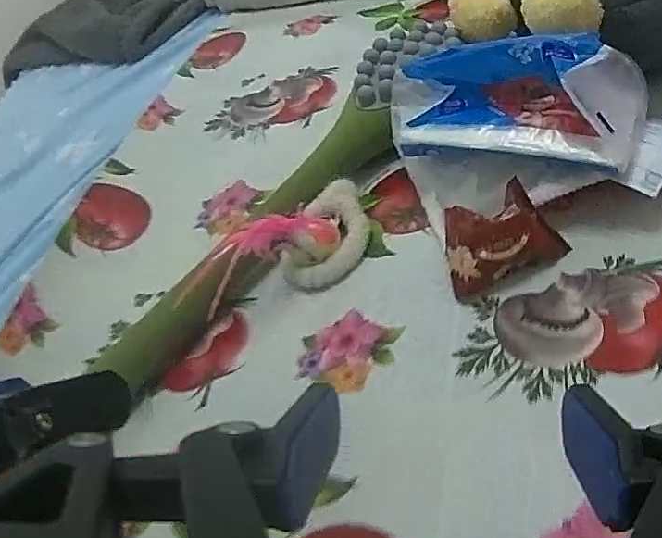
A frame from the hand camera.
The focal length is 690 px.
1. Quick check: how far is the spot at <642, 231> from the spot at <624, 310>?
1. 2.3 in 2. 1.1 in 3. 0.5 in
1
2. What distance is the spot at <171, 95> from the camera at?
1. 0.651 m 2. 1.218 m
1
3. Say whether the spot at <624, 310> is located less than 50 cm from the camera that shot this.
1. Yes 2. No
1
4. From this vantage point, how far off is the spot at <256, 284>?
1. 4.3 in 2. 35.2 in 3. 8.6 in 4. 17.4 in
4
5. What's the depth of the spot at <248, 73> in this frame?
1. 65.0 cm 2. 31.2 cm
1
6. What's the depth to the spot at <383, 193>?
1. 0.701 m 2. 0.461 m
2
